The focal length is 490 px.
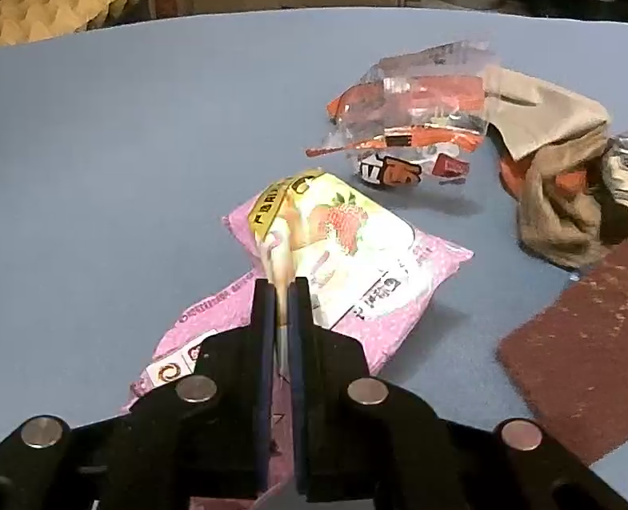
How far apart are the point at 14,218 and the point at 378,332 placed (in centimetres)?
18.4

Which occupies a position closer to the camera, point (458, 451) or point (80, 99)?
point (458, 451)

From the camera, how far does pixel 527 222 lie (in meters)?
0.213

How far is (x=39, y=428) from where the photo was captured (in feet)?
0.216

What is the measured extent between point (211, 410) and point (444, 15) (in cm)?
37.8

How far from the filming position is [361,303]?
13.0 cm

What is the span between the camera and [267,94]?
0.917 feet

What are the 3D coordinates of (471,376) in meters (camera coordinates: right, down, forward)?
(0.058, 0.046, 0.172)

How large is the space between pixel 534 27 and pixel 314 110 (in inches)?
9.58

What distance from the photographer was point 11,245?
0.199 metres

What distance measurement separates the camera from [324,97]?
280 mm

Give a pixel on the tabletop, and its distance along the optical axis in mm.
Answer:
(41, 184), 225 mm

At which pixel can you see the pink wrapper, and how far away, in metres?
(345, 272), 0.133 metres

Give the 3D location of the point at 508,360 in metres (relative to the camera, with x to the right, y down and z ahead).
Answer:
(0.064, 0.036, 0.152)

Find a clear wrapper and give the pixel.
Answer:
(409, 120)

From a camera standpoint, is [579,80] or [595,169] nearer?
[595,169]

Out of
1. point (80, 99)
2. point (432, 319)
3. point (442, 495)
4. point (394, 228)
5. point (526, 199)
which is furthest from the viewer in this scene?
point (80, 99)

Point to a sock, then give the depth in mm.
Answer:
[553,160], 201 mm

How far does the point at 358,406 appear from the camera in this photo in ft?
0.254

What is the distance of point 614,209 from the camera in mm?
180

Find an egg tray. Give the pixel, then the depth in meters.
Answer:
(33,8), 0.486 meters

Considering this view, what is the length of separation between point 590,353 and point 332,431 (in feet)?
0.350
